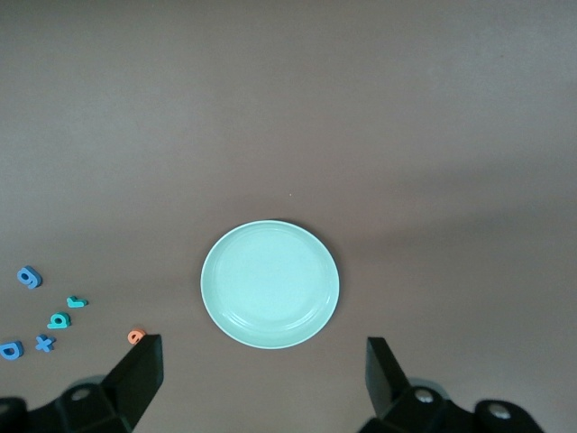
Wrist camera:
- How far away does the green plate @ [270, 283] sit from the point where this was shot? Use cm.
- approximately 52.0 centimetres
- How far away does point [457, 399] sit from the point where this was shot? Use cm.
- approximately 56.1 centimetres
- Find the depth of point [92, 418]. Use cm.
- approximately 9.6 centimetres
- Determine whether point [215, 366] is located at a distance greater than 40 centimetres from the camera. True or false?
- true
- What is the direct line distance between point [215, 366] and the green plate @ [270, 283]? Use cm.
- approximately 17.5 centimetres
